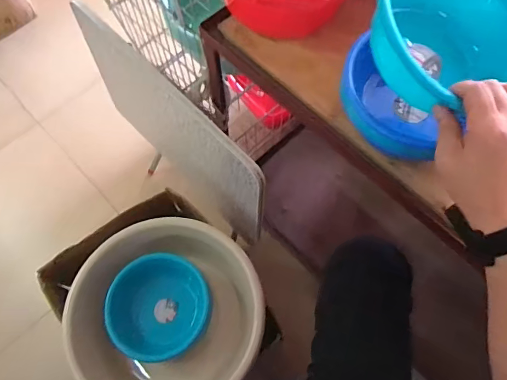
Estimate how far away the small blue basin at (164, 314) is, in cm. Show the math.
Edges: (157, 252), (157, 362)
True span ≈ 21.6 cm
Span in the image = 362 - 252 = 110 px
Focal length ≈ 420 px
Depth = focal length · true span / span in the image = 420 · 21.6 / 110 = 82.5 cm
